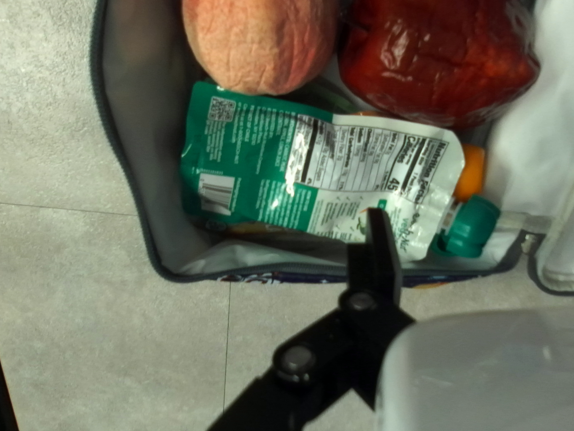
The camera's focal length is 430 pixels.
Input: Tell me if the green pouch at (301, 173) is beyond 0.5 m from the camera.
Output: no
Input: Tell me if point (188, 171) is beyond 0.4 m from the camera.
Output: no
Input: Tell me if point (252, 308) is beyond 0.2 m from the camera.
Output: yes
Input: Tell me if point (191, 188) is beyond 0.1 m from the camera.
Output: yes
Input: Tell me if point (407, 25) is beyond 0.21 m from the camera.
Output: no
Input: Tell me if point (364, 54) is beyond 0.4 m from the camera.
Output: no
